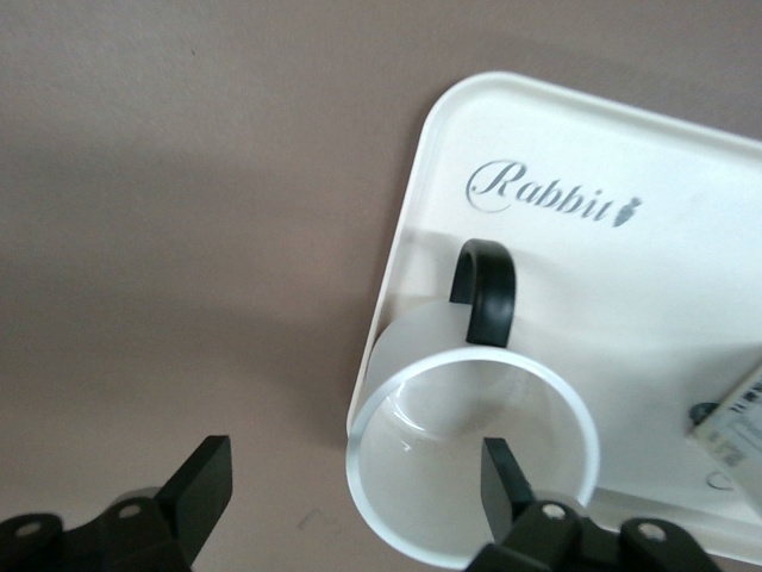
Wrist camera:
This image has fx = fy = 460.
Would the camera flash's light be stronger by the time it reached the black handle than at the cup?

yes

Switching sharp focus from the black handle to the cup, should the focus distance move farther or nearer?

farther

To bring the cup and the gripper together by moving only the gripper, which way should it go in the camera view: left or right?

right

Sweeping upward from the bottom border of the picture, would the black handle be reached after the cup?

yes

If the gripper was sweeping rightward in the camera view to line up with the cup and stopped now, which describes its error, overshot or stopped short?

stopped short

